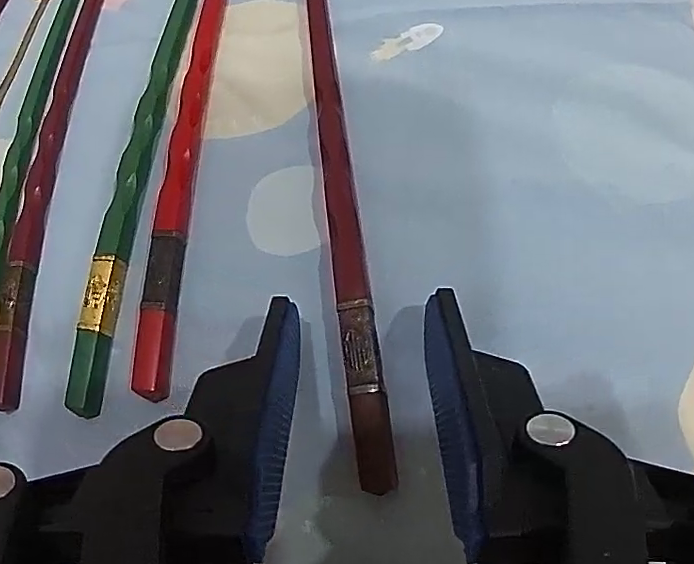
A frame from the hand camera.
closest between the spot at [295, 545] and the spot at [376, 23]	the spot at [295, 545]
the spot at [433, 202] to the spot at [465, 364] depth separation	4.4 cm
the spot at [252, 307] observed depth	14.0 cm
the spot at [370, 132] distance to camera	14.9 cm
